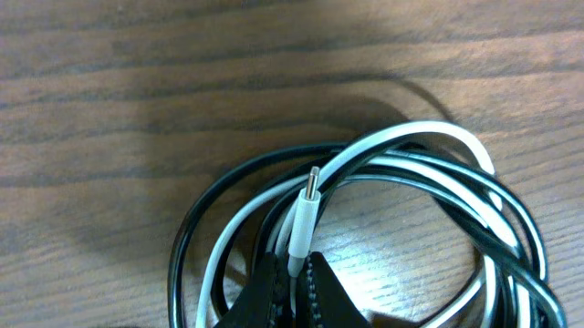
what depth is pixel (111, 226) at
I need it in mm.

Around 102 millimeters.

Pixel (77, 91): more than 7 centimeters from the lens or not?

yes

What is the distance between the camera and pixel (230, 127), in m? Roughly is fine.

The depth is 0.10 meters.

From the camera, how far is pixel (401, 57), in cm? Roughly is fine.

It's 11 centimeters away.

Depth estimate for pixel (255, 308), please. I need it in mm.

The camera is 60 millimeters from pixel (255, 308).

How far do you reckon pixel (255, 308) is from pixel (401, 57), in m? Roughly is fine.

Just about 0.09 meters.

